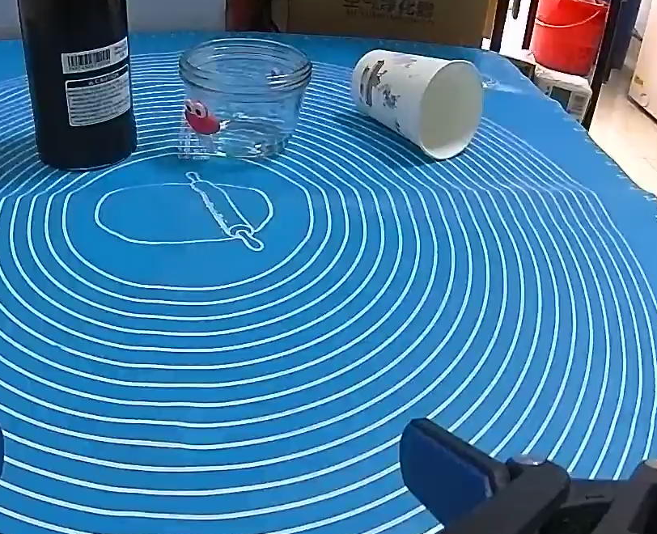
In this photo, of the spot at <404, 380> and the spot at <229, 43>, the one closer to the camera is the spot at <404, 380>.
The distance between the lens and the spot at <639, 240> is 36.5cm.
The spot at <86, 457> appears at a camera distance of 19.7cm.
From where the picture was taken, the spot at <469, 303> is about 29.3cm away.
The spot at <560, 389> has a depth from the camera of 25.5cm.
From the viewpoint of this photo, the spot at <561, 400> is 24.9cm away.
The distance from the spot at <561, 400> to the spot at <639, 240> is 17.4cm.
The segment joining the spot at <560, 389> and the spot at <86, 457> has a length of 20.0cm.
